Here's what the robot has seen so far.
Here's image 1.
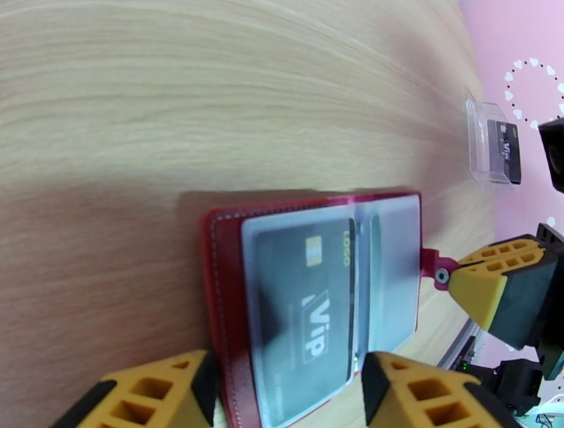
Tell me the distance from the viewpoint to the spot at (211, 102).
about 3.7 inches
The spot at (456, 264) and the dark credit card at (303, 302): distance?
about 4.2 inches
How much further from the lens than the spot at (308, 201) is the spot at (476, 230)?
about 9.1 inches
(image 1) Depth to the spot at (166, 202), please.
about 3.4 inches
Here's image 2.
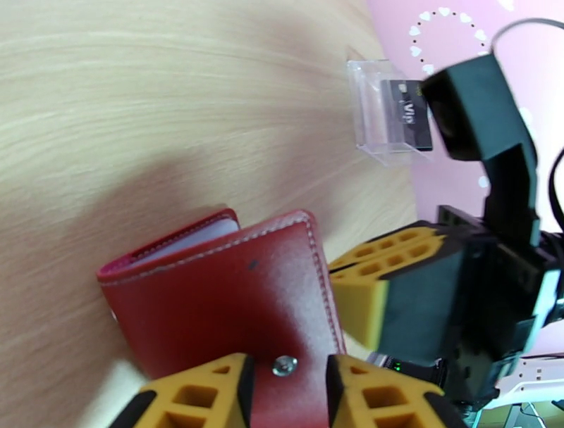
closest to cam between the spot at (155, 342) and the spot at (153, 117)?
the spot at (155, 342)
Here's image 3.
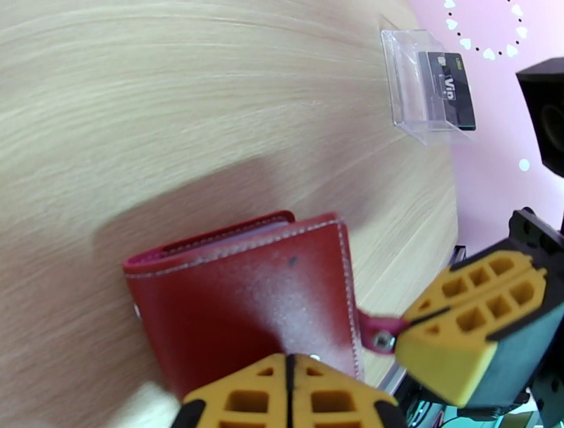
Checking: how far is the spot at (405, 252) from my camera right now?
about 10.0 inches
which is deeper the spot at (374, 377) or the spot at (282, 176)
the spot at (374, 377)
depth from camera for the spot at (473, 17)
about 13.3 inches
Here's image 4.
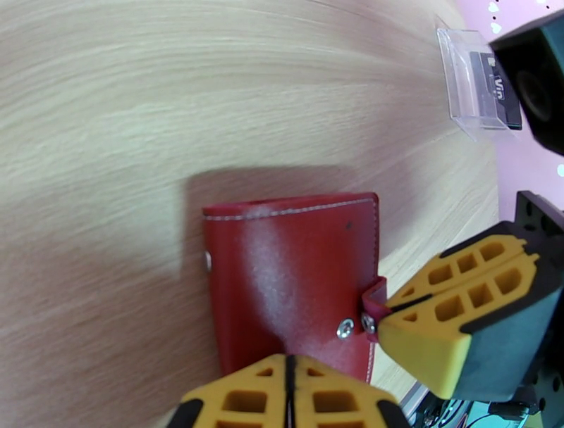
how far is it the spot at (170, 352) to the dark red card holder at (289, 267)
about 1.9 inches
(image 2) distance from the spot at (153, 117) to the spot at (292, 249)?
about 3.2 inches
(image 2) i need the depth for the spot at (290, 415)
about 3.9 inches
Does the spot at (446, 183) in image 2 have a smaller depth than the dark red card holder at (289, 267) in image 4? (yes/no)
no
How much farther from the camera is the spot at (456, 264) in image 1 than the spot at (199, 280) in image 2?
2.8 inches
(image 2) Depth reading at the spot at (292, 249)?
about 3.5 inches
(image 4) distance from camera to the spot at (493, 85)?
about 8.8 inches
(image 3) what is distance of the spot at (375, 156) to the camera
about 8.2 inches
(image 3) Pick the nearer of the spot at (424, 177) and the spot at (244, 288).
the spot at (244, 288)
